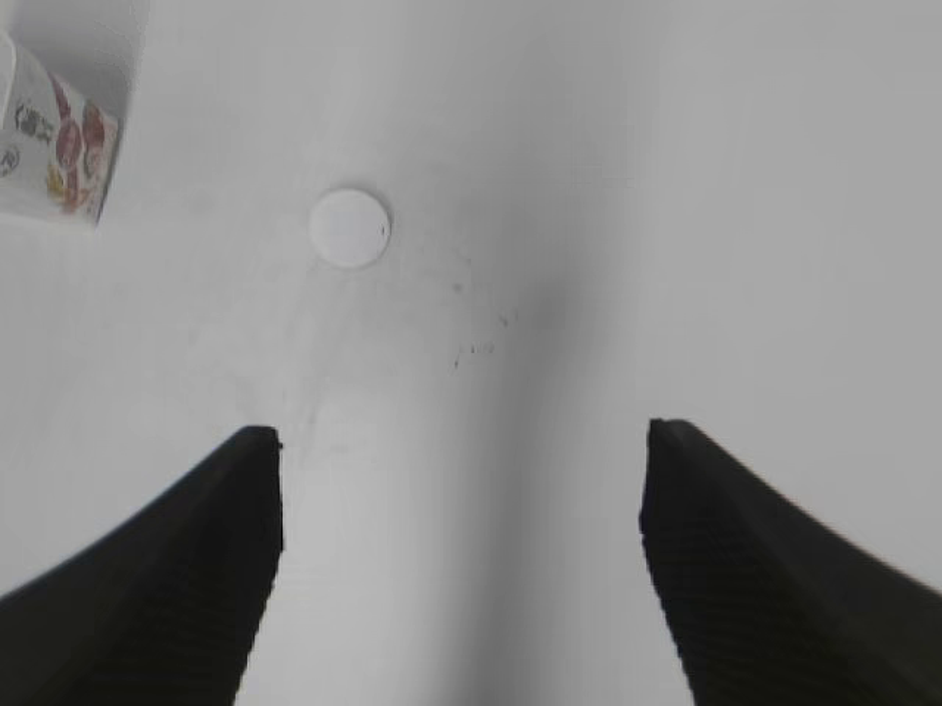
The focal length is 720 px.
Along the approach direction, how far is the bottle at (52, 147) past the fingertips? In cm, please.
18.8 cm
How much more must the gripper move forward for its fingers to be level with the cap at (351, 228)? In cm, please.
24.4 cm
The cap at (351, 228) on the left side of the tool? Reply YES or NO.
YES
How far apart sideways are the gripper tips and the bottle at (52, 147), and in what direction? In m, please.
Left by 0.156 m
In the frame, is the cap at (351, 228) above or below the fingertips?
Above
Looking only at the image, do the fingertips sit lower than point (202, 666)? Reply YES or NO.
NO
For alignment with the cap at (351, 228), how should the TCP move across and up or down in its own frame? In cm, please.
Left by 5.2 cm, down by 2.9 cm
